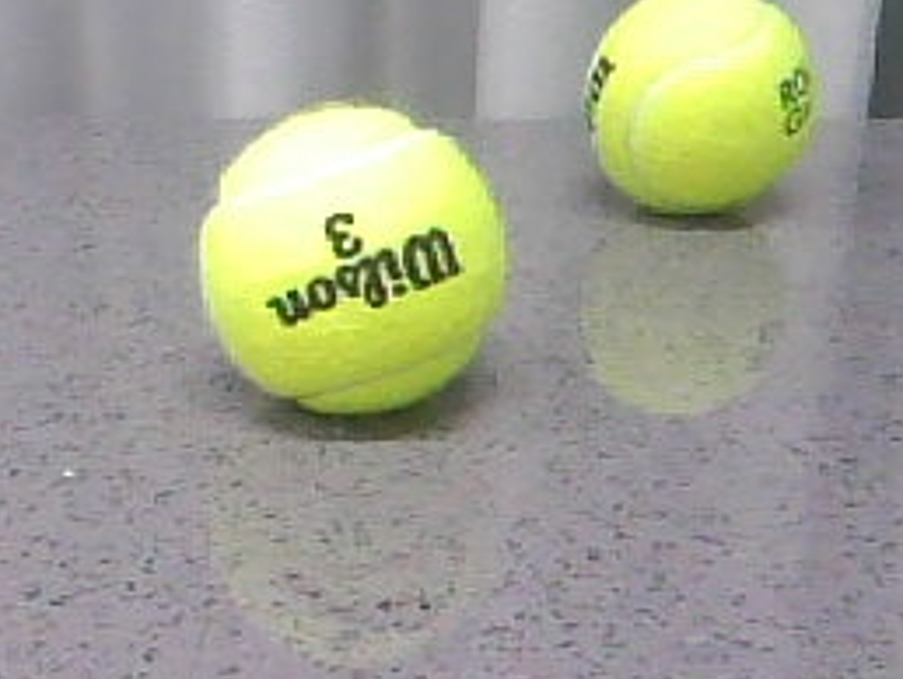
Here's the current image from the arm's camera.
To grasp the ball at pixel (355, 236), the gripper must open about 0.07 meters.
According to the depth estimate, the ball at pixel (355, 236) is 0.36 meters from the camera.
